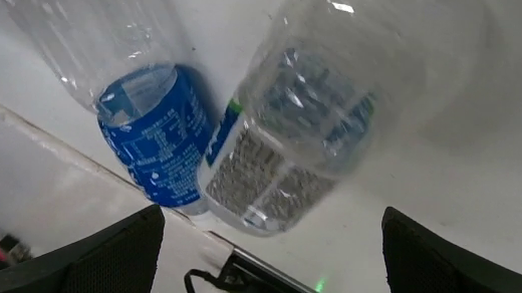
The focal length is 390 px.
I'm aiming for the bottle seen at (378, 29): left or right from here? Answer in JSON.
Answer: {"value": "right"}
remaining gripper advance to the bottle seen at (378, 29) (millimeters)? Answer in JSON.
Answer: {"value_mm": 79}
